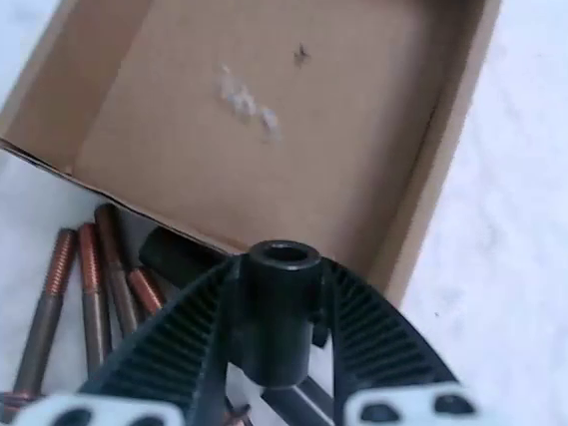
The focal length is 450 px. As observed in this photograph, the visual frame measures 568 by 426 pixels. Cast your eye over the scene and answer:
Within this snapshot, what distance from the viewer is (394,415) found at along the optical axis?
76 mm

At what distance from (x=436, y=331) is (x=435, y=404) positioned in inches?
4.62

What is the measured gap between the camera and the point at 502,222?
7.51 inches

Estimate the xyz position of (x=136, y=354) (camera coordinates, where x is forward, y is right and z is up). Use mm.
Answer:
(94, -30, -29)

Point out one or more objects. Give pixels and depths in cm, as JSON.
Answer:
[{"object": "spare sleeve", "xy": [178, 253], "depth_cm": 19.2}, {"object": "black sleeve", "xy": [283, 314], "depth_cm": 12.1}]

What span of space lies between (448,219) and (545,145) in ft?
0.184

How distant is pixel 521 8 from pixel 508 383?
17.0cm

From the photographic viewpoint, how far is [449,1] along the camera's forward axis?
21.2 centimetres

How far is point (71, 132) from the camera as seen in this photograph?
20.3 centimetres

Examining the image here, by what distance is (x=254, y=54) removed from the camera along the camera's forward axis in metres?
0.213

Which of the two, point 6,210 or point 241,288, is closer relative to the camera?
point 241,288

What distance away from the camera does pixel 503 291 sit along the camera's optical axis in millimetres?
186

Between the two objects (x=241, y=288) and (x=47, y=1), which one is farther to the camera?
(x=47, y=1)

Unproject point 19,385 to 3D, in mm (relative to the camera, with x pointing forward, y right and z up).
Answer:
(189, -108, -71)

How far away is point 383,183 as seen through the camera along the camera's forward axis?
7.79 inches

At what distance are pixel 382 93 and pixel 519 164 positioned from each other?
2.68 inches

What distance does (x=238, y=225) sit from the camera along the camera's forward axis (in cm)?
19.9
